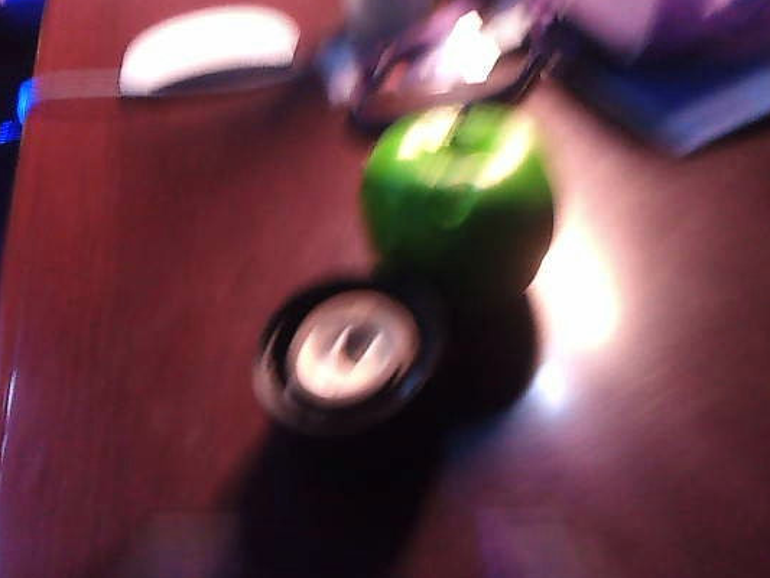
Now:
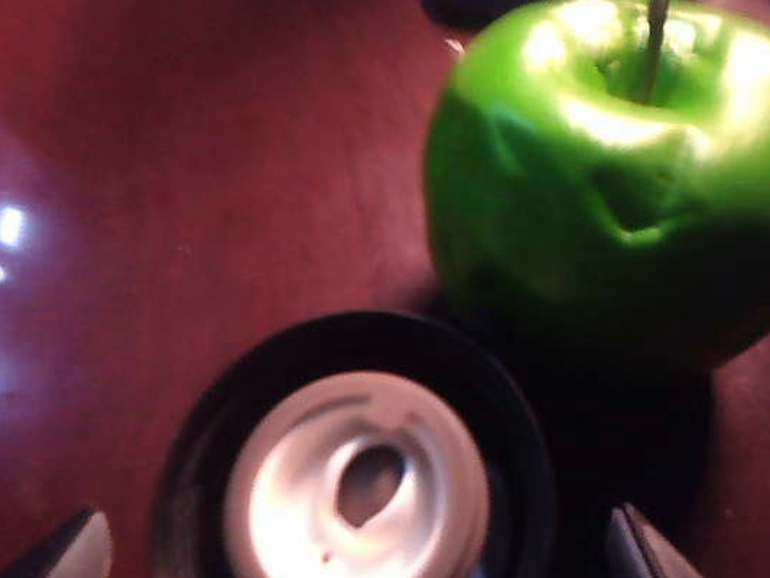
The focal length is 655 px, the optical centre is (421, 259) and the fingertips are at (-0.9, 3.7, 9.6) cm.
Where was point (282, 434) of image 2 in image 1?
[312, 326]
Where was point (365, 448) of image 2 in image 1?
[354, 329]
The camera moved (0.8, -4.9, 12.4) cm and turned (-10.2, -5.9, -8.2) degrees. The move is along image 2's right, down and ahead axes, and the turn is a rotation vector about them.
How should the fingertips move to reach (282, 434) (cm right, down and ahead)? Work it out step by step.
In image 1: (312, 326)
Lens distortion: small
Without the rotation = (312, 326) rotated by (10.2, 5.9, 8.2) degrees = (380, 198)
Shift in y = 198 - 434 = -236 px
Pixels from centre = 198 - 259 = -61 px
Depth = (focal length · move down - pixels from centre · move ahead) / shift = (655 · (-4.9) - (-61) · 12.4) / (-236) = (-3209.5 - (-756.4)) / (-236) = -2453.1 / (-236) = 10.4 cm
Right of the camera = (x - centre x) · depth / focal length = (282 - 421) · 10.4 / 655 = -2.2 cm
Down from the camera = (y - centre y) · depth / focal length = (434 - 259) · 10.4 / 655 = 2.8 cm
Offset = (right, down, depth) - fingertips = (-2.2, 2.8, 10.4) - (-0.9, 3.7, 9.6) = (-1.3, -0.9, 0.8) cm
Between the fingers? maybe
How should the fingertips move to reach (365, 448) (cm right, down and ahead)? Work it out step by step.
In image 1: (354, 329)
Lens distortion: small
Without the rotation = (354, 329) rotated by (10.2, 5.9, 8.2) degrees = (421, 207)
Shift in y = 207 - 448 = -241 px
Pixels from centre = 207 - 259 = -52 px
Depth = (focal length · move down - pixels from centre · move ahead) / shift = (655 · (-4.9) - (-52) · 12.4) / (-241) = (-3209.5 - (-644.8)) / (-241) = -2564.7 / (-241) = 10.6 cm
Right of the camera = (x - centre x) · depth / focal length = (365 - 421) · 10.6 / 655 = -0.9 cm
Down from the camera = (y - centre y) · depth / focal length = (448 - 259) · 10.6 / 655 = 3.1 cm
Offset = (right, down, depth) - fingertips = (-0.9, 3.1, 10.6) - (-0.9, 3.7, 9.6) = (0.0, -0.6, 1.0) cm
Between the fingers? maybe
